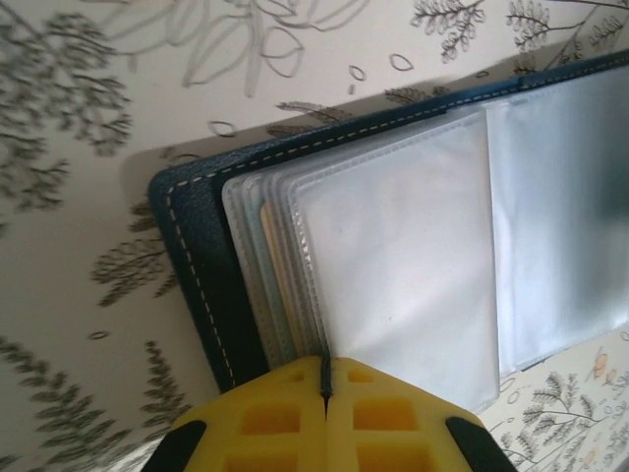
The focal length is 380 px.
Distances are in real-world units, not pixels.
The spot at (566, 265) is how far from the spot at (165, 41)?
Answer:
approximately 5.2 inches
The spot at (210, 229) is how far from the spot at (140, 310)?
Answer:
approximately 0.9 inches
The spot at (484, 364) is how far from the spot at (107, 138)?
Answer:
approximately 4.4 inches
The spot at (107, 138) is how far from the camera?
Answer:
approximately 2.7 inches
Is the distance from the camera to the spot at (210, 229) greater than the distance to the spot at (566, 265)? True or false?
Answer:
false
From the camera's point of view, which is nearer: the spot at (484, 364) or the spot at (277, 256)?
Answer:
the spot at (277, 256)
Please tell me the depth of the spot at (165, 41) as seen from the camera.
Answer:
approximately 2.7 inches
Report the depth value at the spot at (140, 310).
Answer:
approximately 3.1 inches
